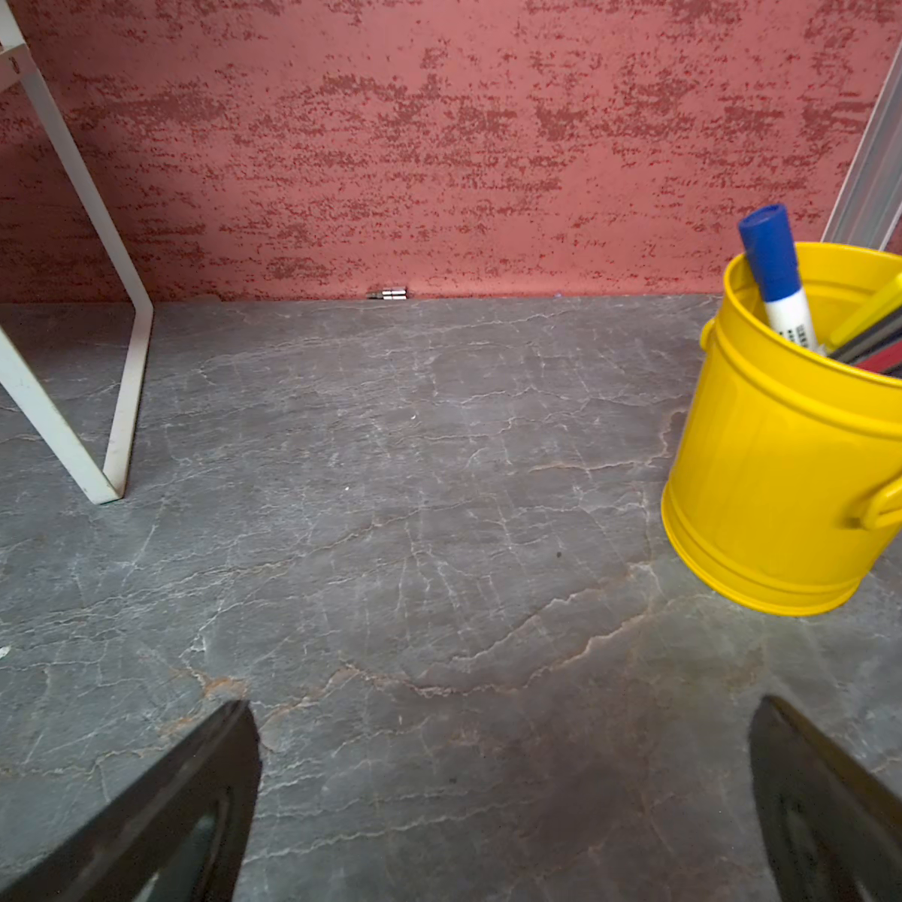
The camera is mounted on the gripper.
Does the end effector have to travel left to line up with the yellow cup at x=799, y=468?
no
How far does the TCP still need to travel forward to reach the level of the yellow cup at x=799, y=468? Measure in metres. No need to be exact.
About 0.09 metres, forward only.
